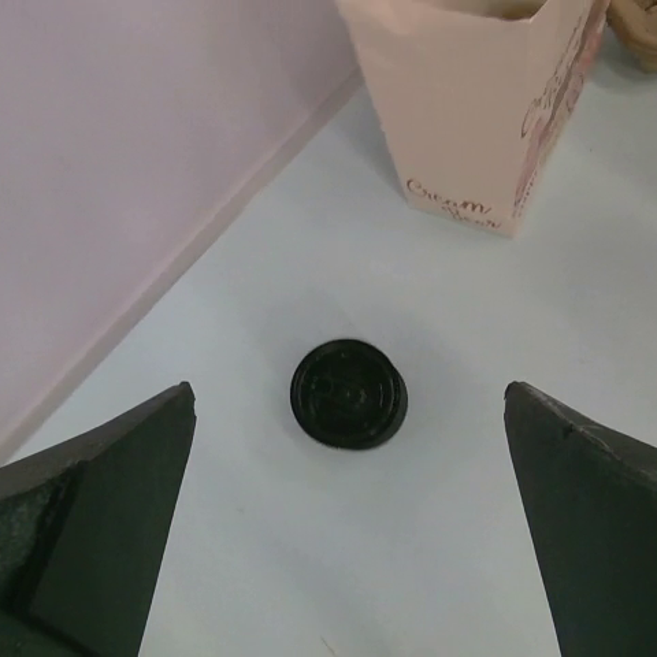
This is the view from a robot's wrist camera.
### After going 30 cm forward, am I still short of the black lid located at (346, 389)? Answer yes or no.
no

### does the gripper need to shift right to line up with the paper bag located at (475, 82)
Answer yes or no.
yes

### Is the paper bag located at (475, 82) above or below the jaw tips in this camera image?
above

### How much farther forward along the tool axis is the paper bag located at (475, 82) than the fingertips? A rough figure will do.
0.23 m

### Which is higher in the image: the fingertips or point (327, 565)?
the fingertips

